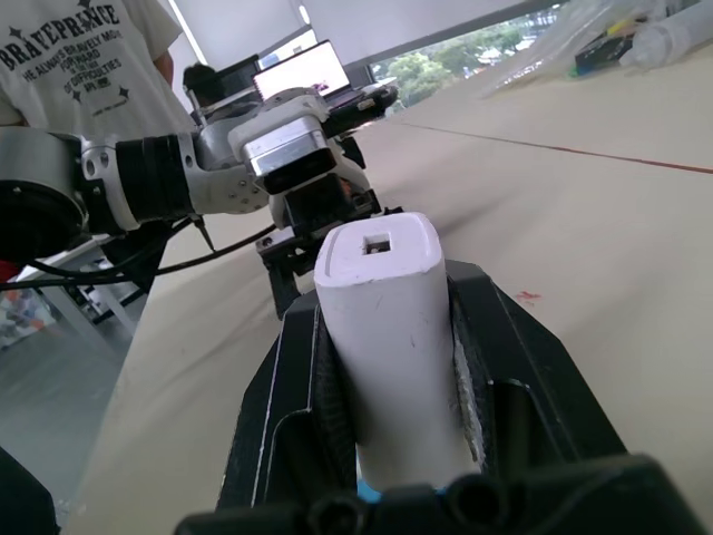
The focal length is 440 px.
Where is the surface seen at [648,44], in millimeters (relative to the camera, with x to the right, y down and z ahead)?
(289, -216, 423)

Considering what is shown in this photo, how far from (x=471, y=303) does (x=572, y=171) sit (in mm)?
282

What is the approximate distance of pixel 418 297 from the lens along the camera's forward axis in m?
0.070

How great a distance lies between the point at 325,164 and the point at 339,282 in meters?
0.152

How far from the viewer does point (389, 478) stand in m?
0.083

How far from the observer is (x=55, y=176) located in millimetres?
263

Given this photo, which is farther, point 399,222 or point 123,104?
point 123,104

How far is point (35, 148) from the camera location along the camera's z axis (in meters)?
0.261

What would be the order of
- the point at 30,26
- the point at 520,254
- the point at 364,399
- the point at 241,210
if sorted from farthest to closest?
the point at 30,26
the point at 241,210
the point at 520,254
the point at 364,399

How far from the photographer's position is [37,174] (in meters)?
0.255

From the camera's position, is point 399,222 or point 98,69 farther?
point 98,69

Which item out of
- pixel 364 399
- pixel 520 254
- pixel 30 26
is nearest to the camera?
pixel 364 399

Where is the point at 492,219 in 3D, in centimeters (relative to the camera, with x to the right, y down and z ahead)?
(9.1, -3.1, 28.4)

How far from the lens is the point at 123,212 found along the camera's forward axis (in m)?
0.289

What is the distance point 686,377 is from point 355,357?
0.440 ft

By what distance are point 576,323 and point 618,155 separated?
18.8 centimetres

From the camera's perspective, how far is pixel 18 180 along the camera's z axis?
24.8 centimetres

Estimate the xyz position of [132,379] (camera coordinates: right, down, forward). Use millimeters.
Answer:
(-160, 82, 318)

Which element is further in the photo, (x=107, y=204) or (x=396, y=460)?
(x=107, y=204)

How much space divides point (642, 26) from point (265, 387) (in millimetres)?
550

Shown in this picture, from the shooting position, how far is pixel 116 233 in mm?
301

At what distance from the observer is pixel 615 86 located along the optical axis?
430mm

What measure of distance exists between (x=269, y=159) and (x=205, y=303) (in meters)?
0.219
